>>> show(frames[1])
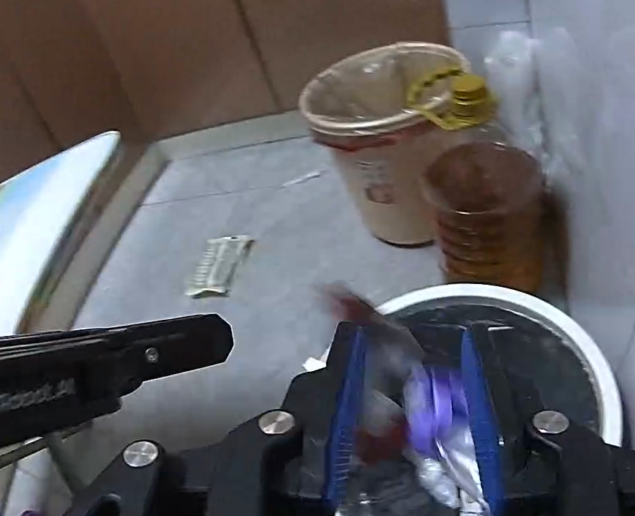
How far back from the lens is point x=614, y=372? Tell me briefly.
Roughly 32.3cm.
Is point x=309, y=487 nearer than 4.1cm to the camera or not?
No.
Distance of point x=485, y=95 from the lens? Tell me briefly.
Roughly 43.7cm.
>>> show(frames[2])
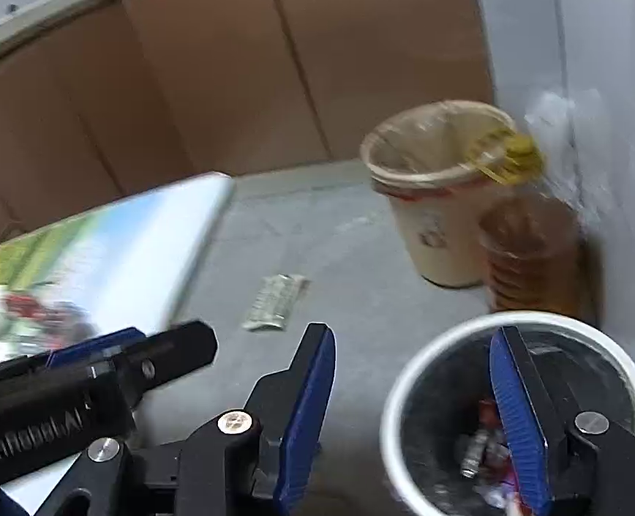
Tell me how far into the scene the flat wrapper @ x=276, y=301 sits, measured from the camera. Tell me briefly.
100.3cm, roughly.
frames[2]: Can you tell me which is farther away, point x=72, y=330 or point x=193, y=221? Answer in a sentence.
Point x=193, y=221 is deeper.
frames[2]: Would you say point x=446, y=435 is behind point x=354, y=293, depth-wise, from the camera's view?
No.
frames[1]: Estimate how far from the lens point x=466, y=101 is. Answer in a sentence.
It's roughly 44.3cm from the lens.
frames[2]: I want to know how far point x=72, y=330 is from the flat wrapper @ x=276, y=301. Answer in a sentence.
They're about 69.9cm apart.
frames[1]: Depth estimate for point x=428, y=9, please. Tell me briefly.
81.8cm.
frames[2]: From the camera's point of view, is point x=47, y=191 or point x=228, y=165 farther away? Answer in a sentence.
Point x=228, y=165 is the farther one.
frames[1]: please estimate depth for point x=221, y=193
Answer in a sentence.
It's 112.4cm away.
